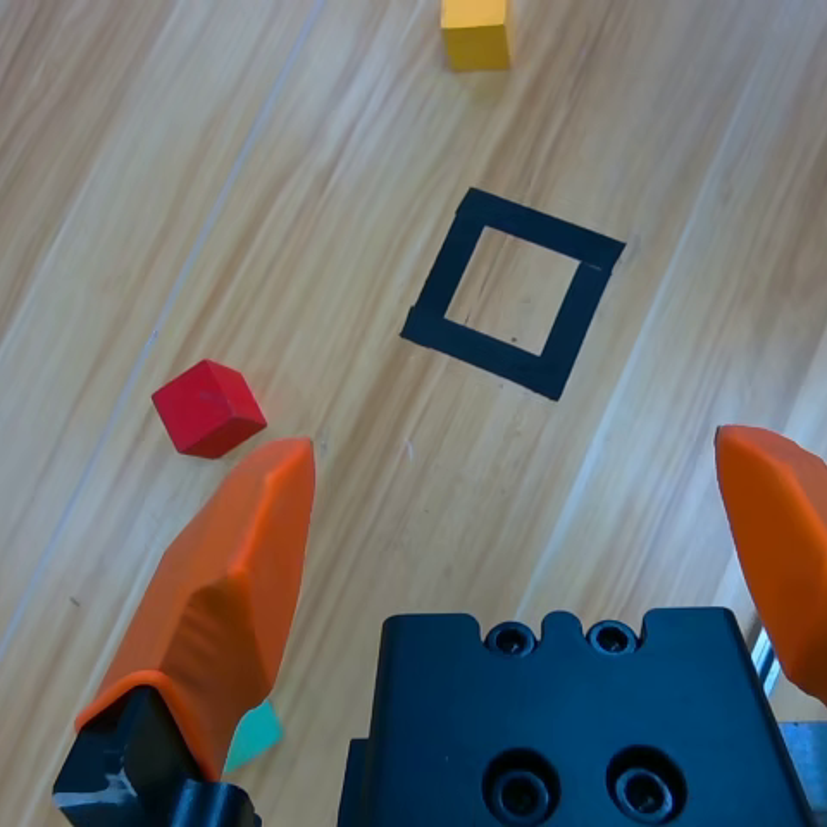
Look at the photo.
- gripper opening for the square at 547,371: 10.0 cm
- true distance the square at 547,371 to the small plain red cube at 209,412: 19.2 cm
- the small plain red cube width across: 5.3 cm
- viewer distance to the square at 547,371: 39.2 cm
